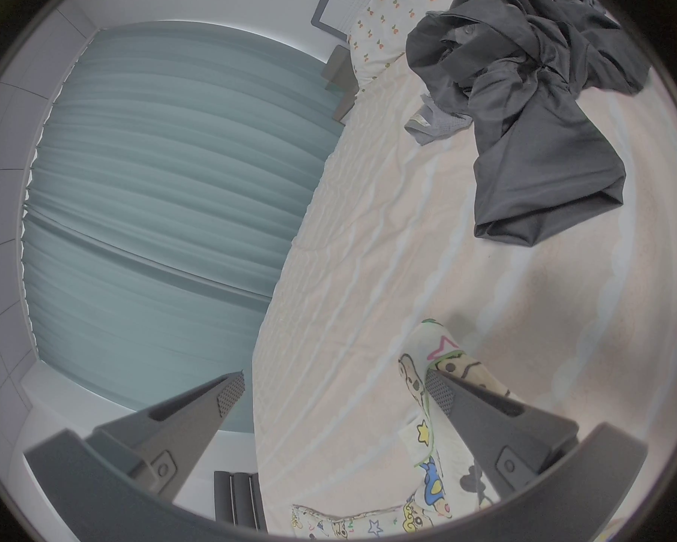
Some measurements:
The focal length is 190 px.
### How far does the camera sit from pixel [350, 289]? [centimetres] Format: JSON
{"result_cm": 34.4}

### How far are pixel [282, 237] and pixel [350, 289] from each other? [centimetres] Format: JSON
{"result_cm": 95.1}

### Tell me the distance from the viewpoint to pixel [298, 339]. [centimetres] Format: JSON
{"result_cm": 49.4}

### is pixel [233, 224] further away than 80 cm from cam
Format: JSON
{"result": true}

